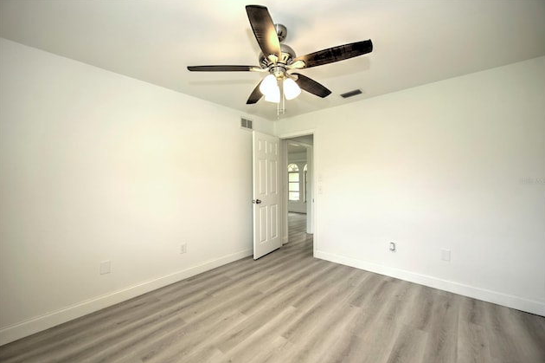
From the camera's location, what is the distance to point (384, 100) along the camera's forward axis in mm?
3040

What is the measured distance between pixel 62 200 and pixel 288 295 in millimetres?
2423

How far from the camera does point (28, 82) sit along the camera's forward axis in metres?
1.92

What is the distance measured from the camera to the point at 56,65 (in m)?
2.05

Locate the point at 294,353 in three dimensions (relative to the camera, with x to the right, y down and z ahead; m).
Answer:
(0.16, 1.28, 1.67)

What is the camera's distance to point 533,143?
2.17 metres

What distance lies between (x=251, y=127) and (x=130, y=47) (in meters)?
2.13

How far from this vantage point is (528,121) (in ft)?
7.17

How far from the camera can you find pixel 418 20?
5.36 feet

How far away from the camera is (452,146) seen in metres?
2.56

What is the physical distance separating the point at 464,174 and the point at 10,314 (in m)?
4.48

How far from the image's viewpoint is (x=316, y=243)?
12.3 ft

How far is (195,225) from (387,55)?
9.76ft

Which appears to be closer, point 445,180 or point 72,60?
point 72,60

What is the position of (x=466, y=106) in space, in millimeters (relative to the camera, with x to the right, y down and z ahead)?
(2165, -829, 2481)

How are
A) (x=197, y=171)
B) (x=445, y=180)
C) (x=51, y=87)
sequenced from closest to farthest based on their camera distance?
(x=51, y=87) → (x=445, y=180) → (x=197, y=171)

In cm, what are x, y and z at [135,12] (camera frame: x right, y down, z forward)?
(-96, -118, 156)

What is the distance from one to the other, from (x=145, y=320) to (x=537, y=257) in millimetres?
3771

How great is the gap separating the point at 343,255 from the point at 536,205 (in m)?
2.14

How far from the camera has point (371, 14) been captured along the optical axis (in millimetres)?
1586

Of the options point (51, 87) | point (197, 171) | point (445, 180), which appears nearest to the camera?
point (51, 87)

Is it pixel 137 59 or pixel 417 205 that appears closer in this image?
pixel 137 59

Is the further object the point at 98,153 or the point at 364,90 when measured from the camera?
the point at 364,90
